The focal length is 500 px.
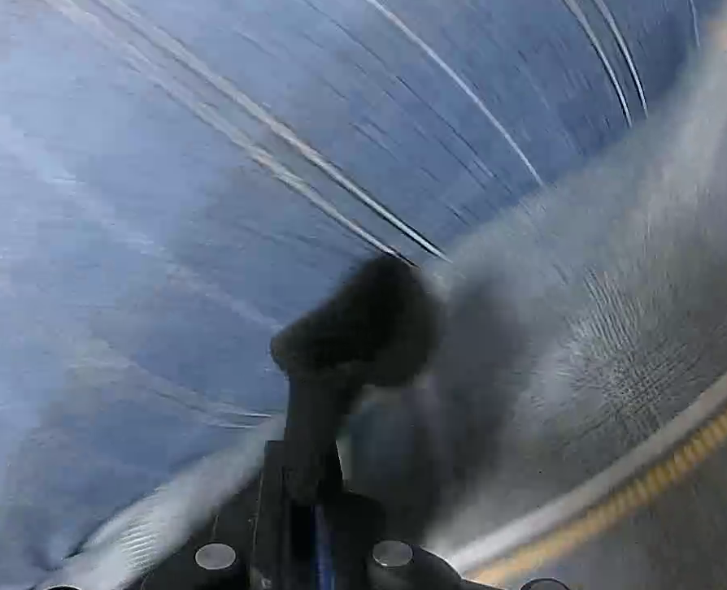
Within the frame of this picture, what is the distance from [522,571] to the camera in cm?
13.3

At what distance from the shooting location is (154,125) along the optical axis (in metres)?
0.202

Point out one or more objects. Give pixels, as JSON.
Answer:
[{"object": "black pants", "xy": [358, 329]}]

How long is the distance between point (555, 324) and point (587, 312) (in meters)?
0.014

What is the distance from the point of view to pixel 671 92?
0.206 metres

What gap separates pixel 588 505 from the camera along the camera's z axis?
0.134 meters

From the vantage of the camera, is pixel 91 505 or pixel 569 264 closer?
pixel 569 264

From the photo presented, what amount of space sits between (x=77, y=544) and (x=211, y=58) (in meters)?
0.400

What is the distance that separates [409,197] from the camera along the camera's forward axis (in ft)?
0.748

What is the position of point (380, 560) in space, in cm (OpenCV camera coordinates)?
(0.4, 4.4, 7.5)

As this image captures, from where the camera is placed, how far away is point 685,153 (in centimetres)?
17.3

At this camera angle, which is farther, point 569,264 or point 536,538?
point 569,264

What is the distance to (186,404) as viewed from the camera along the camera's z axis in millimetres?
279

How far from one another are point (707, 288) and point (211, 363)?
24.1 cm

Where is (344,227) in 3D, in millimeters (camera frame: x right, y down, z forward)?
(-9, -31, 232)

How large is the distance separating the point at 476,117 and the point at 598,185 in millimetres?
64

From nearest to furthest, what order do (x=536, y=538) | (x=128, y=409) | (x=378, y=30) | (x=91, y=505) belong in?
1. (x=536, y=538)
2. (x=378, y=30)
3. (x=128, y=409)
4. (x=91, y=505)

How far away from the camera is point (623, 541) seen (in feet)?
0.395
